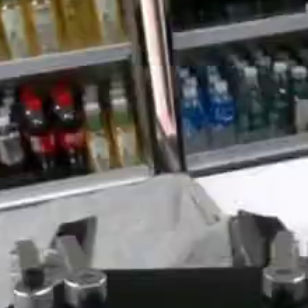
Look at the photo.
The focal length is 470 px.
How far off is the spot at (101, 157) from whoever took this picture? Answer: Approx. 120.7 cm
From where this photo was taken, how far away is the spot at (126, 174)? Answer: Approx. 121.5 cm
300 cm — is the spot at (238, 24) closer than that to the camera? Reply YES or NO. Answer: YES
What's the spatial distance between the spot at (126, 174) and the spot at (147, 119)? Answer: Approx. 16.0 cm
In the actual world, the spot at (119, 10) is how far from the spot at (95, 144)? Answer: Approx. 34.0 cm
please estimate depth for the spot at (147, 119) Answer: Approx. 115.6 cm
